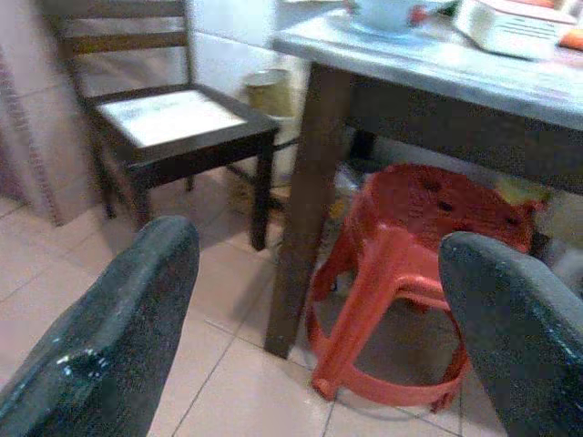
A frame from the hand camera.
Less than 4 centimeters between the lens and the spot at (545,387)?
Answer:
nope
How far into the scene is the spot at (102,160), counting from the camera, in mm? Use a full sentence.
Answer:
Relative to the camera, the spot at (102,160) sits at a depth of 1040 millimeters.
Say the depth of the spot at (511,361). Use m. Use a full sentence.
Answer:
The distance between the lens and the spot at (511,361) is 0.073 meters.
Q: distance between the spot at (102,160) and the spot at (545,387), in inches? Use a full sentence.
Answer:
The direct distance between the spot at (102,160) and the spot at (545,387) works out to 45.4 inches.
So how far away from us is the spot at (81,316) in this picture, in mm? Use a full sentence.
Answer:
Seen from the camera, the spot at (81,316) lies at a depth of 61 millimeters.
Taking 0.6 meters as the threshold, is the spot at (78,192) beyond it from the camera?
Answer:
yep
